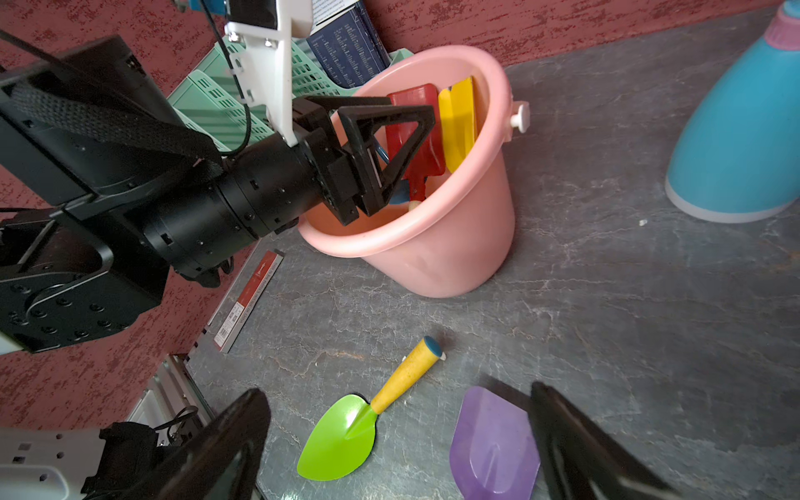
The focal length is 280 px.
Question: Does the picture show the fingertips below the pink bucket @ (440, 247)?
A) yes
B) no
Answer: A) yes

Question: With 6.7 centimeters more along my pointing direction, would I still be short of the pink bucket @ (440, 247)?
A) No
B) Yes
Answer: B) Yes

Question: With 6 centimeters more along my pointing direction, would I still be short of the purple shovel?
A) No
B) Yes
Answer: B) Yes

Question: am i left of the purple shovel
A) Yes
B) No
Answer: A) Yes

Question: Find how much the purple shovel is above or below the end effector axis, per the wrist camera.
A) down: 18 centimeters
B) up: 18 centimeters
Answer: A) down: 18 centimeters

